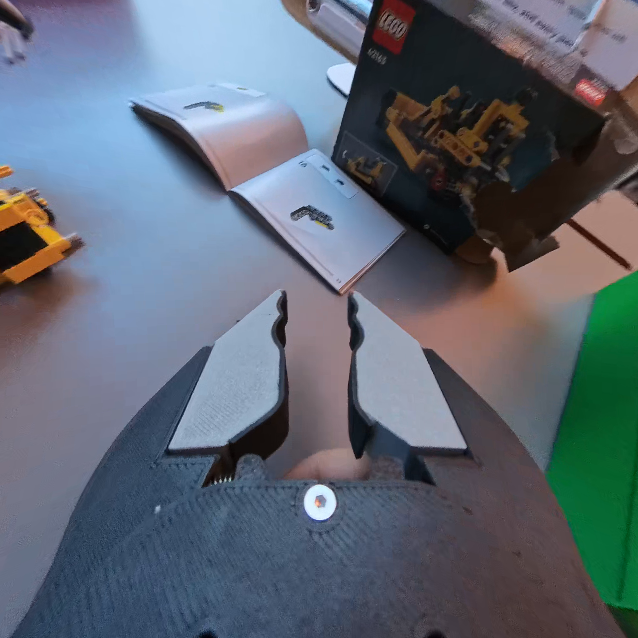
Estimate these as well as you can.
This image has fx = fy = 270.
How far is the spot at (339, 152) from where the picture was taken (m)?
0.236 metres
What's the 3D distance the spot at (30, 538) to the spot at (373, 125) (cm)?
30.0 centimetres
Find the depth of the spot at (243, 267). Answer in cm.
18.6 centimetres
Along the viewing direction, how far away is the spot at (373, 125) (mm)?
203 millimetres
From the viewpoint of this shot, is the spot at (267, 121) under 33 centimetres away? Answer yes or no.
yes
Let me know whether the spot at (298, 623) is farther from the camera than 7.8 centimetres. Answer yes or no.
no
